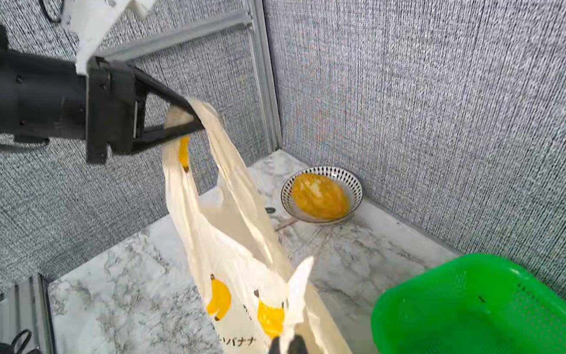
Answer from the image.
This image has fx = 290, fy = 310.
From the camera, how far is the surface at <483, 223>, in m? Close to 0.540 meters.
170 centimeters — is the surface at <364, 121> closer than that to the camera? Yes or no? yes
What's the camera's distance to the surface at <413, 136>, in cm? Maybe 59.6 centimeters.
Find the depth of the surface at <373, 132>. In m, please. 0.678 meters or so.
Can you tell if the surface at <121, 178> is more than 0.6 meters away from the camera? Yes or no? yes
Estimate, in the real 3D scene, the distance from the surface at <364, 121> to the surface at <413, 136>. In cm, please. Estimated: 12.6 centimeters.
